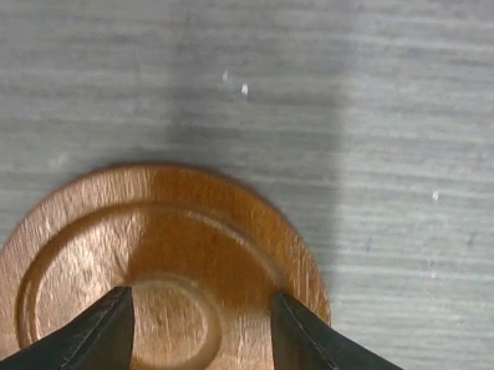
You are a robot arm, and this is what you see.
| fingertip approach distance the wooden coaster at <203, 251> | 1 cm. |
